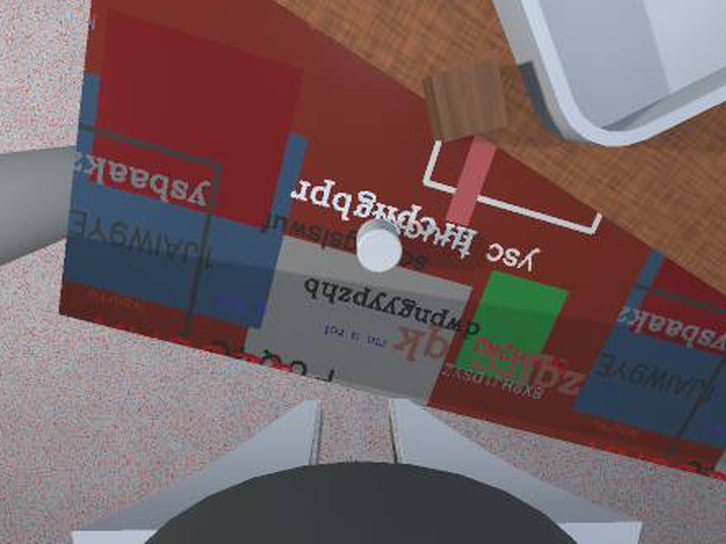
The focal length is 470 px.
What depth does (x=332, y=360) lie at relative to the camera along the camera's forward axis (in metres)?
0.337

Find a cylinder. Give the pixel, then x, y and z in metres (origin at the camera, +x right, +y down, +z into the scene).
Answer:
(378,245), at (0.008, -0.015, 0.278)

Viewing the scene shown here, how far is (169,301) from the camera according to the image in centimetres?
32.0

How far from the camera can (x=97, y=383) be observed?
102.9cm

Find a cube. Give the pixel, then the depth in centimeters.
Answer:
(465,100), 24.8 centimeters

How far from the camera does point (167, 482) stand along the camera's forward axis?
1116 mm

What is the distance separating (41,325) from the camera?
98.4 centimetres

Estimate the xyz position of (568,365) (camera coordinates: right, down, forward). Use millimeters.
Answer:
(146, 67, 342)

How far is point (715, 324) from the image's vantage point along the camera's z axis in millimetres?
334

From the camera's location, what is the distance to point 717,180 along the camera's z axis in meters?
0.300

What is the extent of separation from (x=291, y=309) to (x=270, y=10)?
0.183m

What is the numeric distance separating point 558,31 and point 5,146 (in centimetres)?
98.7

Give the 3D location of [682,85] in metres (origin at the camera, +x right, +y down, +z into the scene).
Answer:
(0.186, -0.108, 0.279)

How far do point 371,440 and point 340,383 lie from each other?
31.83 inches

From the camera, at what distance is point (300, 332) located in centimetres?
33.0

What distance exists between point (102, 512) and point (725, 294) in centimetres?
132.7
